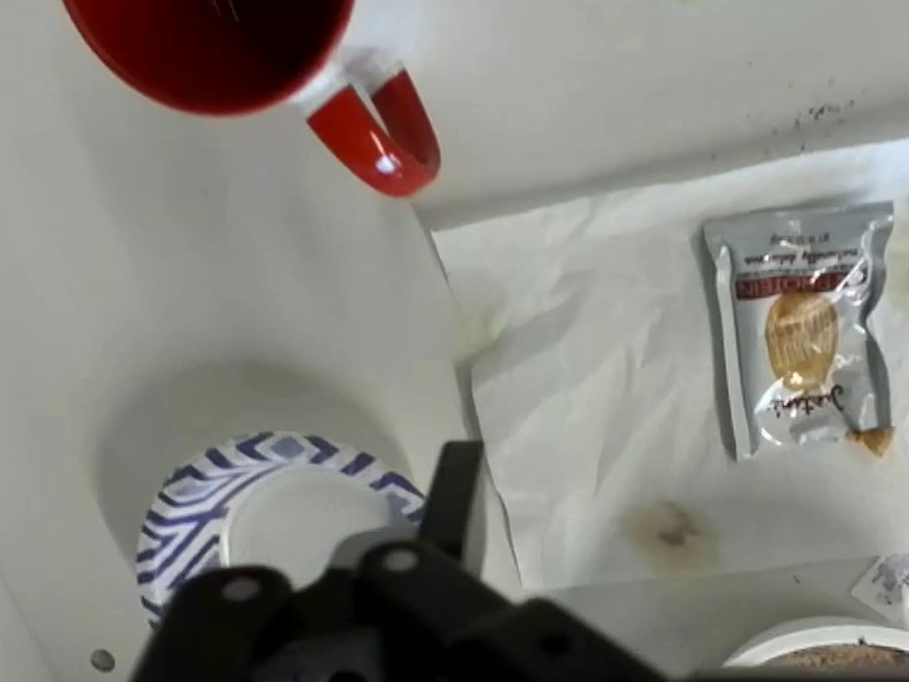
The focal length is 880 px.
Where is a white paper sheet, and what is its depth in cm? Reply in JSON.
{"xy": [576, 275], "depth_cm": 36.3}
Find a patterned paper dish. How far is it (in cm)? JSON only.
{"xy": [267, 500], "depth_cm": 41.4}
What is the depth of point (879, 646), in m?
0.35
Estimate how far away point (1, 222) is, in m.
0.39
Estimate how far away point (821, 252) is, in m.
0.34
